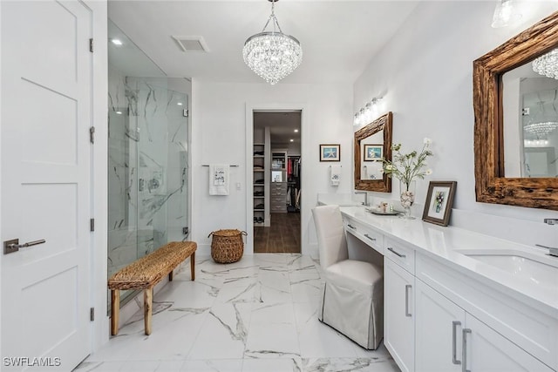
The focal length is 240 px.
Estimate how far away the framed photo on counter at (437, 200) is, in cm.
181.1
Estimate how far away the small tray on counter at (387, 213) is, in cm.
239.2
